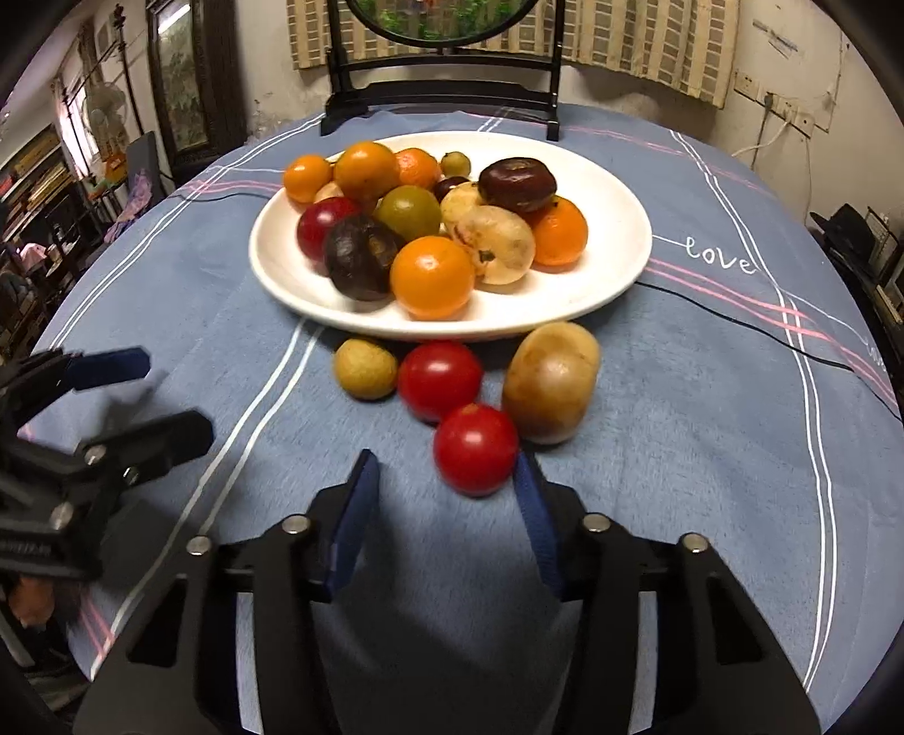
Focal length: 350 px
Checking: how far is the desk @ (705, 452) from my camera right now?
Answer:
122 mm
Estimate how far the white plate @ (594, 271) lies from the dark wooden stand @ (441, 95) in the physical scene.
Answer:
438 mm
Please report the distance between the lens and the large tan fruit @ (551, 381).
Answer:
106 mm
Determine the distance from the small tan fruit @ (364, 368) to the tomato @ (439, 380).
Answer:
32 mm
Can you estimate how long the large tan fruit @ (551, 381) is?
Answer:
44 mm
